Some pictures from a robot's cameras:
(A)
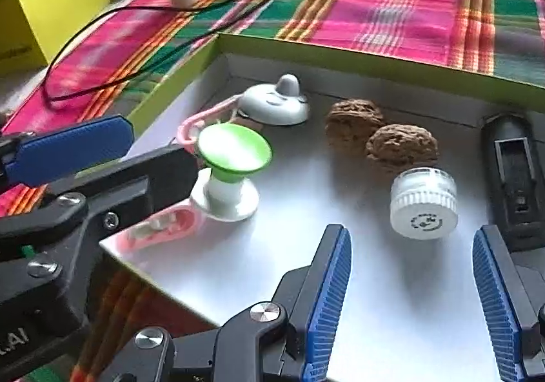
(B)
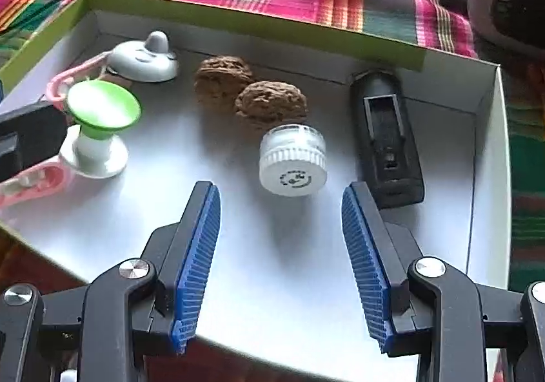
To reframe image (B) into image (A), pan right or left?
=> Left.
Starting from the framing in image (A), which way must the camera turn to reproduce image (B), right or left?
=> Right.
